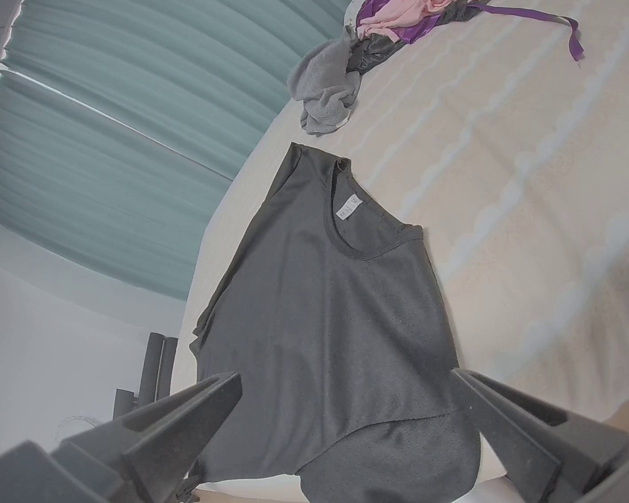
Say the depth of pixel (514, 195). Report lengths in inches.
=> ~4.8 inches
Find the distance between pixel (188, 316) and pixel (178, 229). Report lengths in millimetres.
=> ~1314 millimetres
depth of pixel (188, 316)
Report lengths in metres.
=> ~0.916 metres
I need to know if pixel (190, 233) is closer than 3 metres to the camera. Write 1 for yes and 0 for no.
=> 1
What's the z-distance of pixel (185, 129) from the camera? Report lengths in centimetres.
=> ~139.7 centimetres
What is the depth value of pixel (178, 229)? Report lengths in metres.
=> ~1.929 metres
